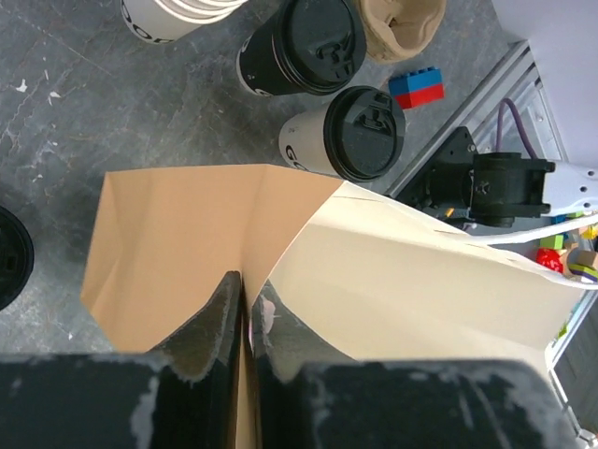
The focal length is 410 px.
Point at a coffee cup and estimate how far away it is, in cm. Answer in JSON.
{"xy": [341, 140], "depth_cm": 35.6}
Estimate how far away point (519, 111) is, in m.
0.672
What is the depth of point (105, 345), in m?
0.400
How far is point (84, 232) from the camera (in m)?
0.378
